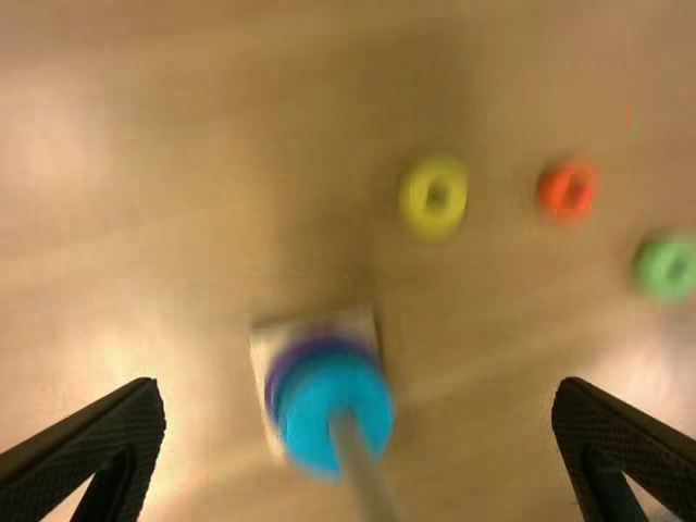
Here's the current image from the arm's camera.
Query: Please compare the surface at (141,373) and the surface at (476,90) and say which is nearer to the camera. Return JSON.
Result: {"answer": "surface at (141,373)"}
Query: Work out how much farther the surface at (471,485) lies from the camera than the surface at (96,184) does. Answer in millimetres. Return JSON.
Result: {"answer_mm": 70}
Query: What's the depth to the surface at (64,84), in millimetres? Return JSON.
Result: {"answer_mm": 257}
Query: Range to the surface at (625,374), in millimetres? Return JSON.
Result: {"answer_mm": 363}
